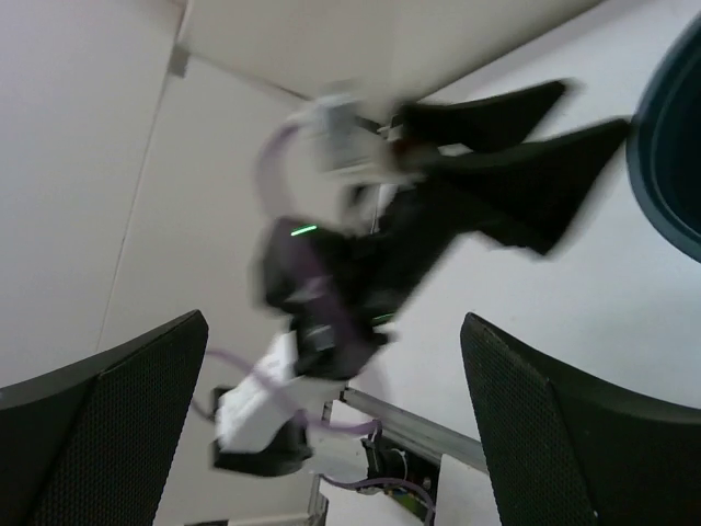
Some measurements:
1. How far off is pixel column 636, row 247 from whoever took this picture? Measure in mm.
540 millimetres
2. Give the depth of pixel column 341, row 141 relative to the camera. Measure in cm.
24.6 centimetres
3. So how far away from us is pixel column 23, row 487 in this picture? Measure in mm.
68 millimetres
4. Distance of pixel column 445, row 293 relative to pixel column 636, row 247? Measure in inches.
13.6 inches
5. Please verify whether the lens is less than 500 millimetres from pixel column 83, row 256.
no
